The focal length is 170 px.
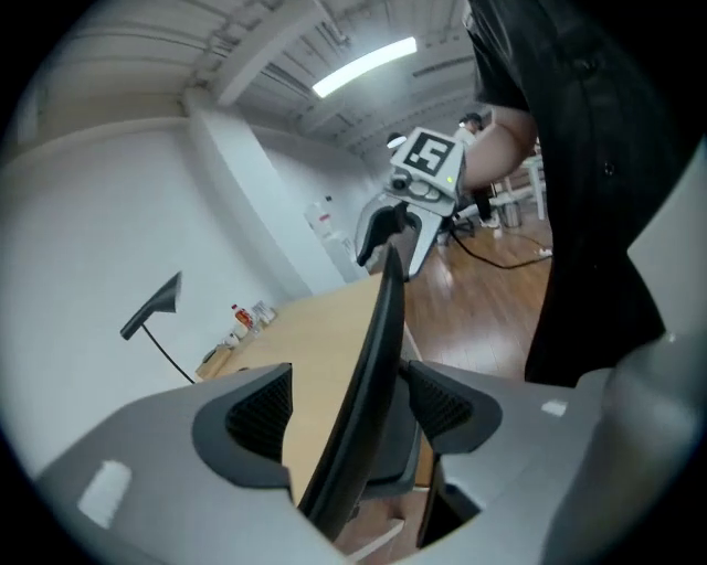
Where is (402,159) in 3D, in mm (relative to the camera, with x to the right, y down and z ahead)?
(62, -150, 173)

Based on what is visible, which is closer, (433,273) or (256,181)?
(256,181)

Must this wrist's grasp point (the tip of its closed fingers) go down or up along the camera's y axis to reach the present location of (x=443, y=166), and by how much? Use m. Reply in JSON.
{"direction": "up", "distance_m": 0.183}

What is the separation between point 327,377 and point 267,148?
255.4 cm

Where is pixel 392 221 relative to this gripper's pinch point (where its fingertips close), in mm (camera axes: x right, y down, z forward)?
(49, -139, 116)

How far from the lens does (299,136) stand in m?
2.372

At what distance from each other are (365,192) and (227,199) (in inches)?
180.28

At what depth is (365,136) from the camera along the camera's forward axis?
12.964 ft

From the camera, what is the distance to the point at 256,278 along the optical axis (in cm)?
128.2

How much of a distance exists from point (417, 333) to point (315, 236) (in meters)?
1.364

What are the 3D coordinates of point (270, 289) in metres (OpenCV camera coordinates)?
(-0.723, 0.077, 1.368)

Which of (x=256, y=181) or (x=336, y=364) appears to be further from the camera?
(x=256, y=181)

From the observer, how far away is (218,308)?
954 mm

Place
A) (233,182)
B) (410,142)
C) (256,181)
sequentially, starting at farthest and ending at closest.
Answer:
(256,181) → (233,182) → (410,142)

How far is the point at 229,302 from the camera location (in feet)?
3.386

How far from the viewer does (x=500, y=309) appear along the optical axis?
3.248 feet

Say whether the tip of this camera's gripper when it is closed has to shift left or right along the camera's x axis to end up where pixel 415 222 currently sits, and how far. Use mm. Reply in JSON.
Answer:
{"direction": "right", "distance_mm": 73}

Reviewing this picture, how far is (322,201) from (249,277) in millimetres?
1830

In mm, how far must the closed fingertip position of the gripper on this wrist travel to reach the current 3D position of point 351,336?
401

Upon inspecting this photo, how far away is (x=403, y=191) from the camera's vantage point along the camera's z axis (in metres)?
0.196

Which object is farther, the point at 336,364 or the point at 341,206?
the point at 341,206

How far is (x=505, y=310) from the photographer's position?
96.0 centimetres

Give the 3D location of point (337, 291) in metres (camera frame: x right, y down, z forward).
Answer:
(-0.076, 0.055, 0.829)

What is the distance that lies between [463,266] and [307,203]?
7.010 feet

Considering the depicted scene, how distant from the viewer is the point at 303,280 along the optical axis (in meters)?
1.377

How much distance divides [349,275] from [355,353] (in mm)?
1808

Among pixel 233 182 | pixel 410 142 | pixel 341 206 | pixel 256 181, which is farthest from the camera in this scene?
pixel 341 206
